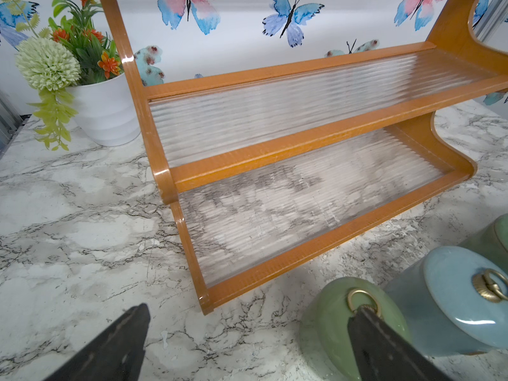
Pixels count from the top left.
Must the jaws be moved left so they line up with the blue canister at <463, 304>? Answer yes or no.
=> No.
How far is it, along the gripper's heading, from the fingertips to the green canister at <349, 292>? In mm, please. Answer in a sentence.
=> The fingertips would draw even with the green canister at <349, 292> after a forward move of 62 mm.
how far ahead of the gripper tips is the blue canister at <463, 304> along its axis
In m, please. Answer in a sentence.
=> Moving straight along its axis, the tool tip reaches the level of the blue canister at <463, 304> after 0.052 m.
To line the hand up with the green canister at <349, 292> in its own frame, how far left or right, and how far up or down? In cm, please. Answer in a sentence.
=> To line the gripper up with the green canister at <349, 292> in its own frame, it should move 8.5 cm to the right and 6.2 cm down.
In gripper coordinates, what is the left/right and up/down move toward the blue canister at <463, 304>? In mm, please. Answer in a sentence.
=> In the gripper's frame, pointing the fingers straight at the blue canister at <463, 304> calls for a shift of 173 mm to the right and 63 mm down.
